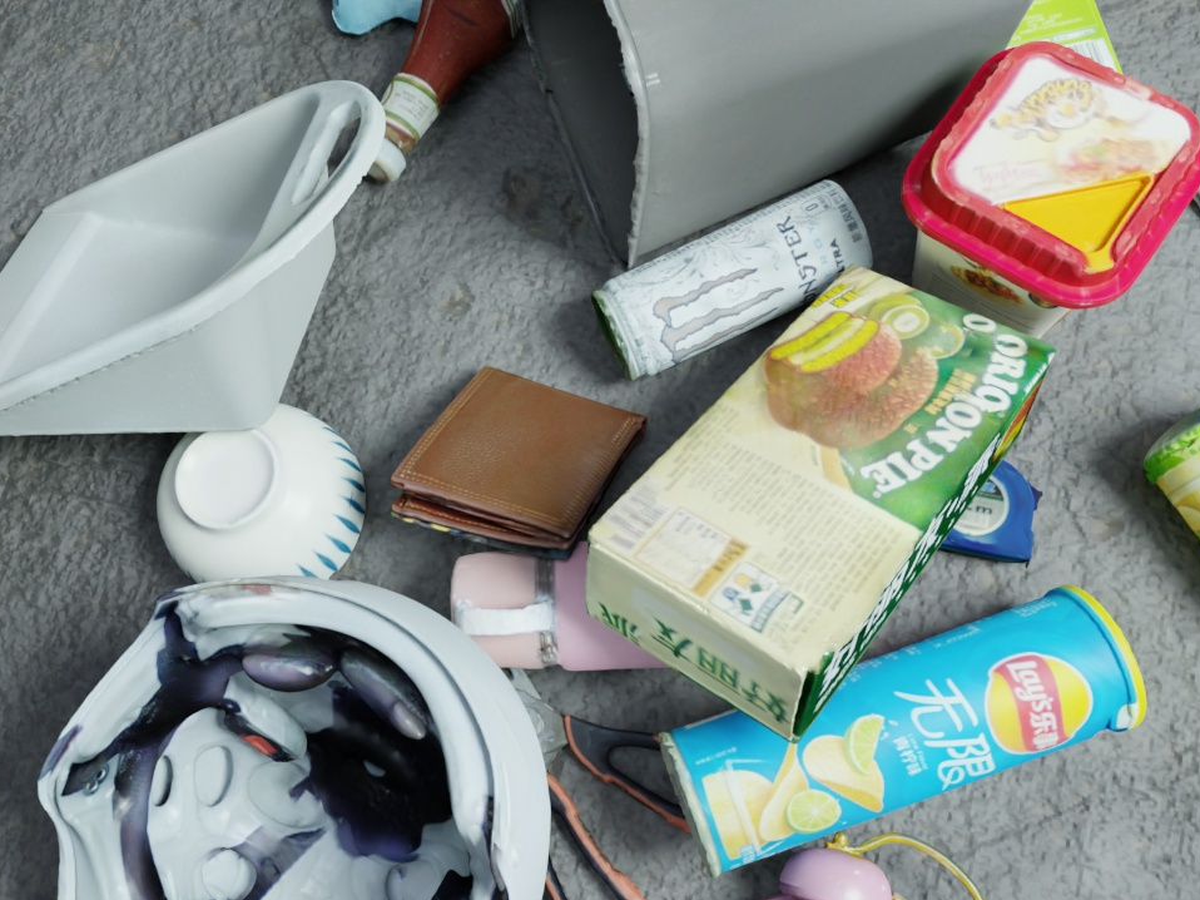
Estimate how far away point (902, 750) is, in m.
0.505
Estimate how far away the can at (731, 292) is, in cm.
63.5
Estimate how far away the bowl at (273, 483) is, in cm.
63.8
